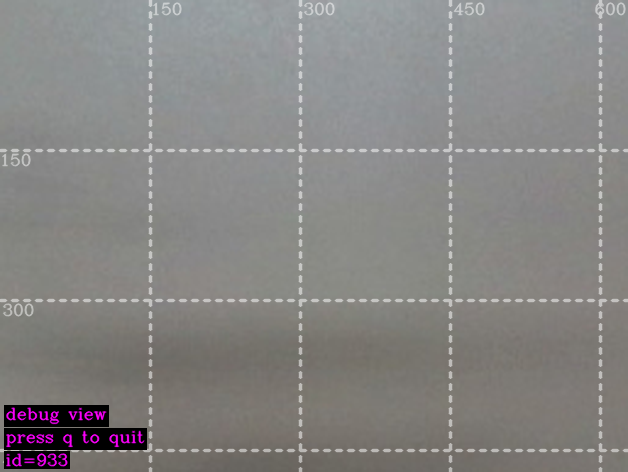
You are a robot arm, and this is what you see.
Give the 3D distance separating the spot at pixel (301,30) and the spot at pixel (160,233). Just about 13.9 cm.
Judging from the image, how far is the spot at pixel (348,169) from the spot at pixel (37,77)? I get 18.0 cm.
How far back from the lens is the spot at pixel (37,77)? I'd say 53.9 cm.
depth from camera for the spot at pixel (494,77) Looks like 53.2 cm.
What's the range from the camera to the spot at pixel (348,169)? It's 54.1 cm away.
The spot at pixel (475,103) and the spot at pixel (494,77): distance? ~1.8 cm
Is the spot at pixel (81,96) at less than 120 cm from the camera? Yes.
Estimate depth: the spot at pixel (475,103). Depth: 53.5 cm.
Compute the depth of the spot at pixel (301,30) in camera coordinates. Maybe 53.2 cm.
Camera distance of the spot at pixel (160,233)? 54.9 cm or so.
